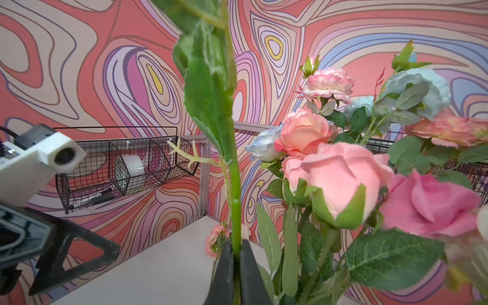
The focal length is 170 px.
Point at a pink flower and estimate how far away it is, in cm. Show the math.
Position in the image: (329, 81)
Endpoints: (327, 97), (330, 68)
Size in the image = sqrt((330 - 327)**2 + (97 - 68)**2) = 29 px
Actual size ~ 4.3 cm
Depth = focal length * actual size / size in the image = 170 * 4.3 / 29 = 25.2 cm
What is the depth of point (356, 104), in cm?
29.3
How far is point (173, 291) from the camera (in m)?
0.491
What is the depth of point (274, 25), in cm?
64.9
